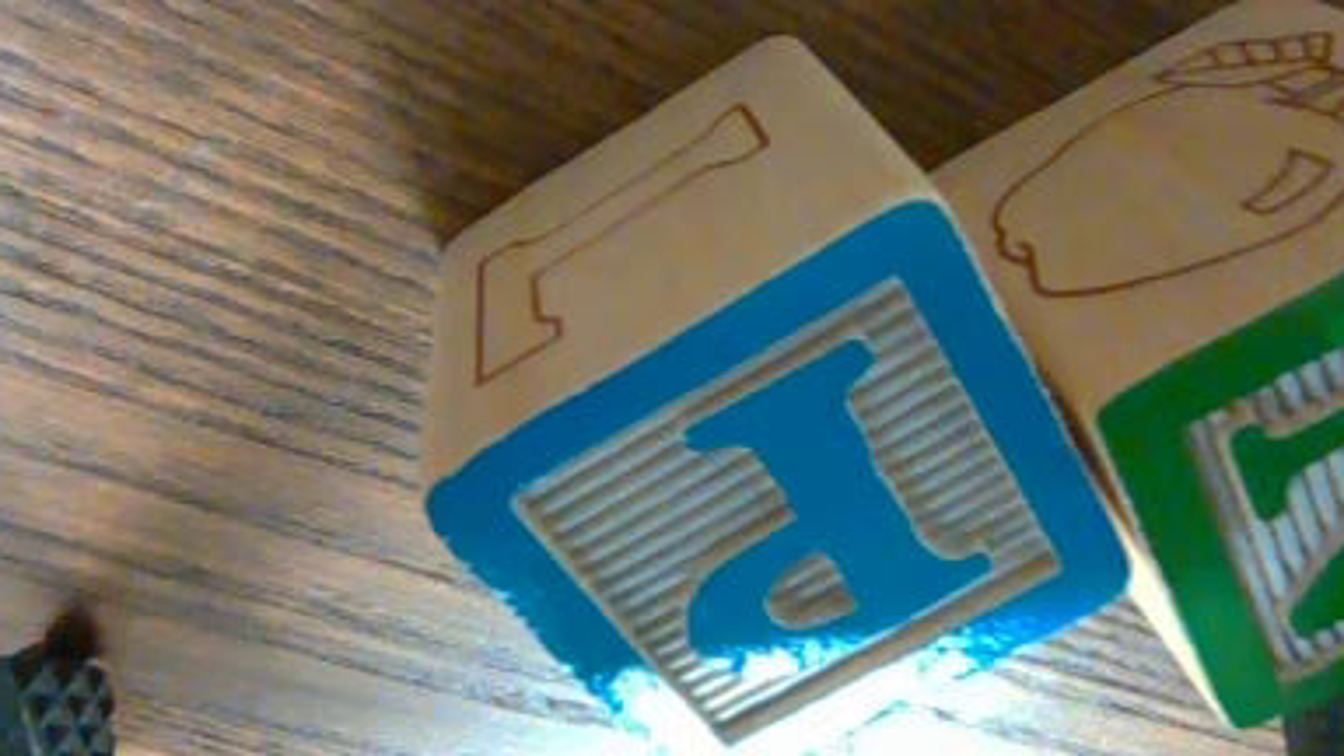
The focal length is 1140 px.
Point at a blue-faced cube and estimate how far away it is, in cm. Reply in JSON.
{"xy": [764, 488], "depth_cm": 5.9}
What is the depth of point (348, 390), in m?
0.088
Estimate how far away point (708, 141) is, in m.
0.070
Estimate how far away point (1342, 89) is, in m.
0.068
